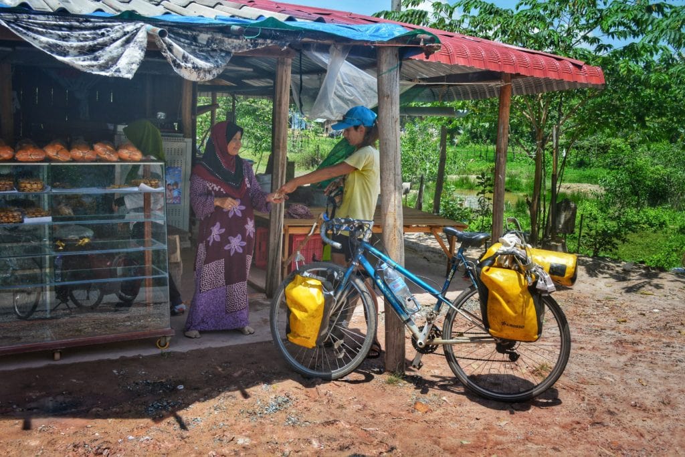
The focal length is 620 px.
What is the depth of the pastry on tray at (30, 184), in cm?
464.8
